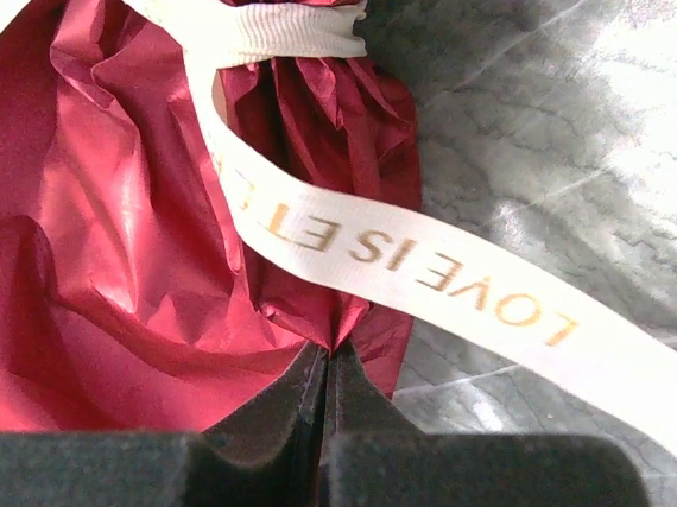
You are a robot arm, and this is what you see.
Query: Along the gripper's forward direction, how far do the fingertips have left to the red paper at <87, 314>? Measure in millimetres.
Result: ~13mm.
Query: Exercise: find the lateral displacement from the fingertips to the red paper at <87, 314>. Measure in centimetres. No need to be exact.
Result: Left: 8cm.
